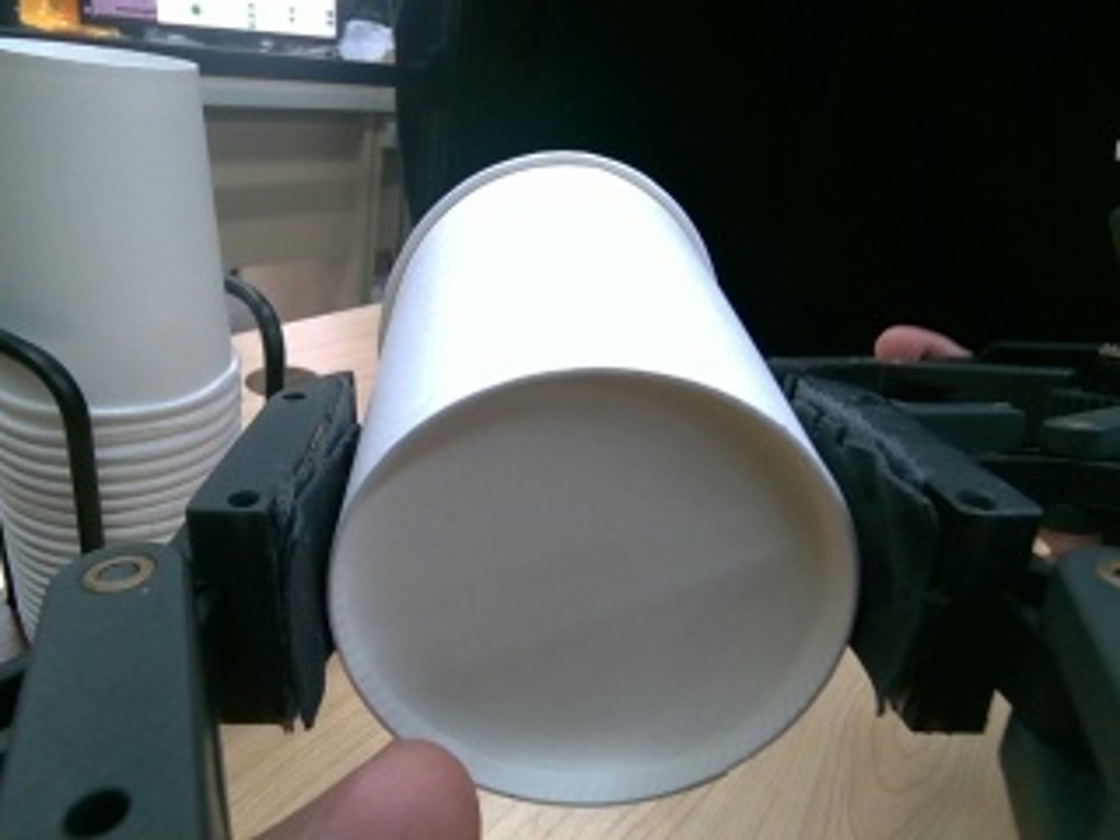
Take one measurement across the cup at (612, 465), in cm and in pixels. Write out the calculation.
Real size ≈ 5.5 cm
Edge pixels: (329, 622), (770, 379)
Size in pixels = √((770 − 329)² + (622 − 379)²) = 504 px
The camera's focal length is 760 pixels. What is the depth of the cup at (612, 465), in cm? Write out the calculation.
Depth = focal length × real size ÷ size in pixels = 760 × 5.5 ÷ 504 = 8.3 cm
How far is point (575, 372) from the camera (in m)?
0.074
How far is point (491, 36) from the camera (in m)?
1.132
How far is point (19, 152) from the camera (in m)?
0.182
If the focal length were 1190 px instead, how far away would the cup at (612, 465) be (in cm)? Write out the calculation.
Depth = focal length × real size ÷ size in pixels = 1190 × 5.5 ÷ 504 = 13.0 cm
